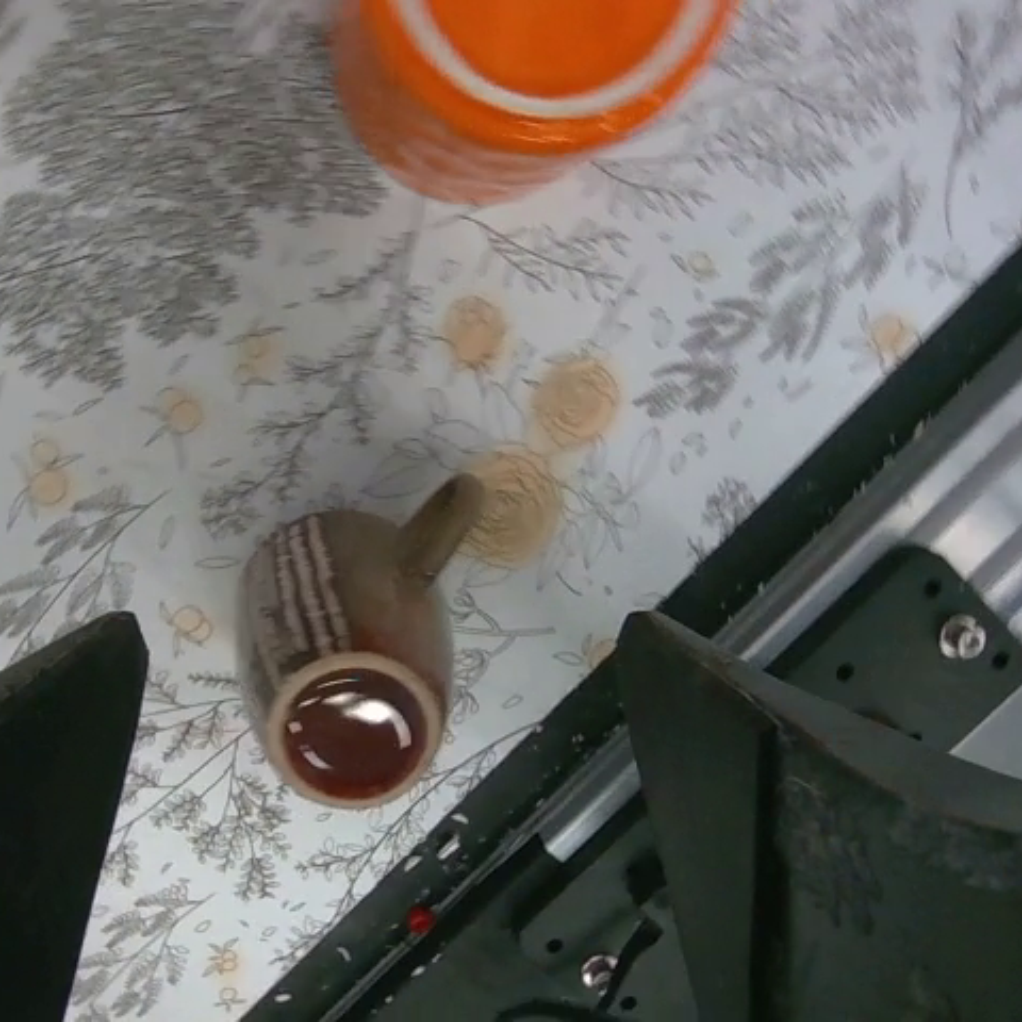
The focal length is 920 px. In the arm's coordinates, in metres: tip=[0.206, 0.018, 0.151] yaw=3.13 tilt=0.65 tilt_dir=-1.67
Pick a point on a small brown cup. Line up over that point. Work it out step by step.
Small brown cup: pixel (348, 658)
Spot straight below the gripper: (358, 477)
Error right in the picture ≈ -0.005 m
Error up in the picture ≈ -0.026 m
Picture right, in the arm's axes = (cos(yaw), sin(yaw)) = (cos(3.13), sin(3.13)) = (-1.000, 0.012)
Picture up, in the arm's axes = (-sin(yaw), cos(yaw)) = (-0.012, -1.000)
Move = error right · picture right + error up · picture up = -0.005 · (-1.000, 0.012) + (-0.026) · (-0.012, -1.000) = (0.005, 0.026) m
Target = tip + move = (0.206, 0.018) + (0.005, 0.026) = (0.211, 0.044) m
Length of the move = √(0.005² + 0.026²) = 0.026 m
Lined up to begin with (within 0.02 m)? 0.026 ≥ 0.02, so no
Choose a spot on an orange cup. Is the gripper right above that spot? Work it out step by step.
Orange cup: pixel (518, 64)
Spot straight below the gripper: (358, 477)
Error right in the picture ≈ 0.033 m
Error up in the picture ≈ 0.100 m
Picture right, in the arm's axes = (cos(yaw), sin(yaw)) = (cos(3.13), sin(3.13)) = (-1.000, 0.012)
Picture up, in the arm's axes = (-sin(yaw), cos(yaw)) = (-0.012, -1.000)
Move = error right · picture right + error up · picture up = 0.033 · (-1.000, 0.012) + 0.100 · (-0.012, -1.000) = (-0.034, -0.100) m
Target = tip + move = (0.206, 0.018) + (-0.034, -0.100) = (0.172, -0.082) m
Length of the move = √((-0.034)² + (-0.100)²) = 0.106 m
Lined up (within 0.02 m)? 0.106 ≥ 0.02, so no
